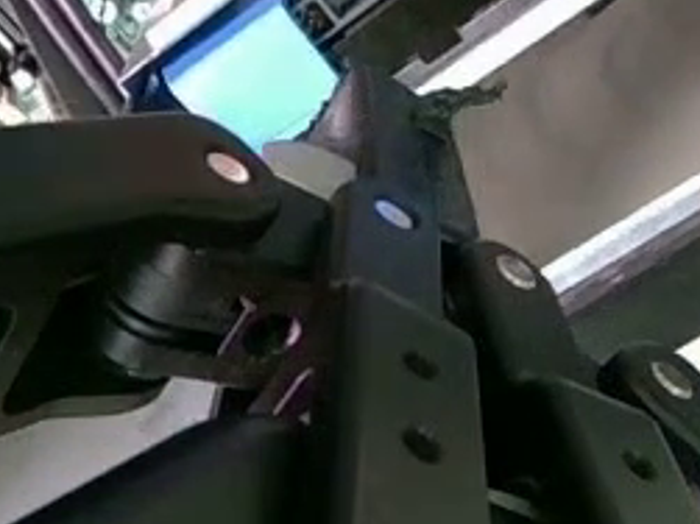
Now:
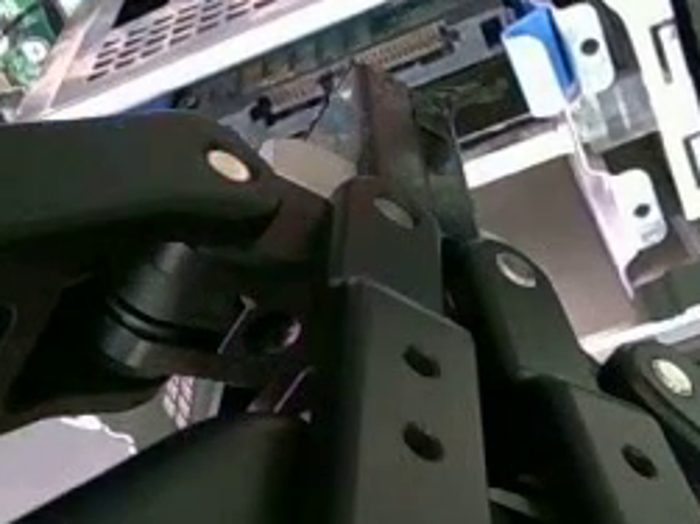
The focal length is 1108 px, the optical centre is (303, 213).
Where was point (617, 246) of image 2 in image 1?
out of view
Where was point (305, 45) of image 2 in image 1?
out of view
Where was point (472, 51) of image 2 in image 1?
out of view
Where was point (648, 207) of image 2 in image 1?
out of view
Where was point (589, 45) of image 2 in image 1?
out of view
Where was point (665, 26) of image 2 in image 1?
out of view
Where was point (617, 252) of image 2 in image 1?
out of view
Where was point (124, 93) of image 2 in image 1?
out of view
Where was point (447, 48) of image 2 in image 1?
out of view
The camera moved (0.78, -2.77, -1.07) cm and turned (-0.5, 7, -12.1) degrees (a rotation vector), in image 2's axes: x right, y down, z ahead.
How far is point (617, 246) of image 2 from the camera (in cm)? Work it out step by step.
Same point in image 1: out of view, so can't triangulate
Depth: about 22.0 cm
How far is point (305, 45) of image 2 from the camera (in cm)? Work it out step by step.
Same point in image 1: out of view, so can't triangulate
Depth: about 20.8 cm
